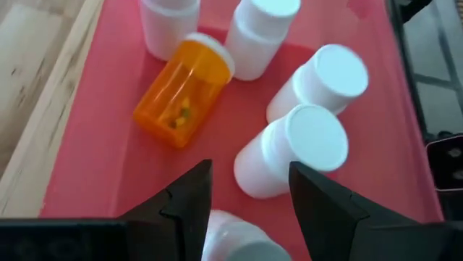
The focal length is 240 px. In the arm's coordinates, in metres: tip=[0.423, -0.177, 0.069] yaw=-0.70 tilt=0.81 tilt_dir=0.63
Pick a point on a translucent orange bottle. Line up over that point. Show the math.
Translucent orange bottle: pixel (174, 106)
Going straight down, the gripper lands at: (225, 196)
Error right in the picture ≈ -0.041 m
Error up in the picture ≈ 0.048 m
Picture right, in the arm's axes = (cos(yaw), sin(yaw)) = (cos(-0.70), sin(-0.70)) = (0.765, -0.644)
Picture up, in the arm's axes = (-sin(yaw), cos(yaw)) = (0.644, 0.765)
Move = error right × picture right + error up × picture up = -0.041 × (0.765, -0.644) + 0.048 × (0.644, 0.765) = (0.000, 0.063) m
Target = tip + move = (0.423, -0.177) + (0.000, 0.063) = (0.423, -0.114) m
Distance to move = √(0.000² + 0.063²) = 0.063 m
Lined up already (within 0.02 m)? 0.063 ≥ 0.02, so no
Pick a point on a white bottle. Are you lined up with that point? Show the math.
White bottle: pixel (262, 17)
Going straight down, the gripper lands at: (225, 196)
Error right in the picture ≈ 0.007 m
Error up in the picture ≈ 0.093 m
Picture right, in the arm's axes = (cos(yaw), sin(yaw)) = (cos(-0.70), sin(-0.70)) = (0.765, -0.644)
Picture up, in the arm's axes = (-sin(yaw), cos(yaw)) = (0.644, 0.765)
Move = error right × picture right + error up × picture up = 0.007 × (0.765, -0.644) + 0.093 × (0.644, 0.765) = (0.065, 0.067) m
Target = tip + move = (0.423, -0.177) + (0.065, 0.067) = (0.488, -0.110) m
Distance to move = √(0.065² + 0.067²) = 0.093 m
Lined up (within 0.02 m)? 0.093 ≥ 0.02, so no
